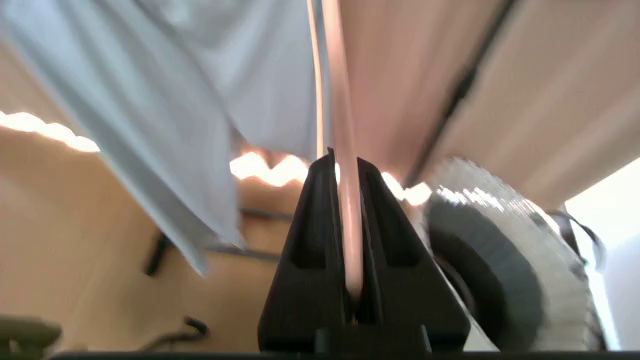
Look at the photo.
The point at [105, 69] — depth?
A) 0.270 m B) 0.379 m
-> B
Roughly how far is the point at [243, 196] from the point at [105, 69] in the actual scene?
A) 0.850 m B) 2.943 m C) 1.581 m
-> A
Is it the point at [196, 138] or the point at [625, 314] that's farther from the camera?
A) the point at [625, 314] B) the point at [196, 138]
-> A
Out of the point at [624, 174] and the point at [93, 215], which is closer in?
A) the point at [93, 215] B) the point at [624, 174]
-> B
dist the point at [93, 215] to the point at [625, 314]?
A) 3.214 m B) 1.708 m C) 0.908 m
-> B
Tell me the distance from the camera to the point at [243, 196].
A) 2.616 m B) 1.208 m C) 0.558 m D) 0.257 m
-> B
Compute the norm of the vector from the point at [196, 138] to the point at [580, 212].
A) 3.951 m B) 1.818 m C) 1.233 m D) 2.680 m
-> C
